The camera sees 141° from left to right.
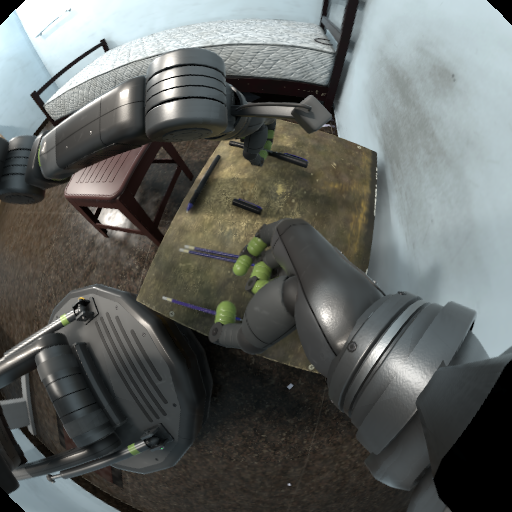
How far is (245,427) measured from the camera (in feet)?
1.64

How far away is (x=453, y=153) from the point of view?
0.17 metres

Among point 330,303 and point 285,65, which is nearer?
point 330,303

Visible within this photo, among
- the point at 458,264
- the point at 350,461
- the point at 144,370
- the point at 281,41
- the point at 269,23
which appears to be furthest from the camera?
the point at 269,23

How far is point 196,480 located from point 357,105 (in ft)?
4.82

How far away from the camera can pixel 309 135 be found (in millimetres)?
396

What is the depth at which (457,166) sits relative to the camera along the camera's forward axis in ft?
0.55

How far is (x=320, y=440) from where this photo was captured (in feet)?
1.55

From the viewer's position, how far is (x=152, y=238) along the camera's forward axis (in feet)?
2.00

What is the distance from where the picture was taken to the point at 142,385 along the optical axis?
327mm

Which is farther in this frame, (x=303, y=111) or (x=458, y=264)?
(x=458, y=264)

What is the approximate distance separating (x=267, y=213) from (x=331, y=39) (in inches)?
58.69

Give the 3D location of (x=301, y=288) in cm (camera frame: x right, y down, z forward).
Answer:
(2.0, 1.5, 9.1)

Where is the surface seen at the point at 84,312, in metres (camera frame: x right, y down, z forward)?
(-0.376, 0.124, 0.334)

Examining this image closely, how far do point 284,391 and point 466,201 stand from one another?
64.1cm

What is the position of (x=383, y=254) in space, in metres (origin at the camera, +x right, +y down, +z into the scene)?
(0.271, -0.003, 0.384)

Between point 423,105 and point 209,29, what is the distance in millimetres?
1326

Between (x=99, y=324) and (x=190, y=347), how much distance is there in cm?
23.0

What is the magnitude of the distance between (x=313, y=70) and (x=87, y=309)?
1.15 m

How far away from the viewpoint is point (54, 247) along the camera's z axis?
0.70 metres

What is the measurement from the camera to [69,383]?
0.24m

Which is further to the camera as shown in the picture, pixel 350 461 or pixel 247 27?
pixel 247 27

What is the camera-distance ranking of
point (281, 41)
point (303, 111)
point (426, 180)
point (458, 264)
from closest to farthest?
point (303, 111) → point (458, 264) → point (426, 180) → point (281, 41)
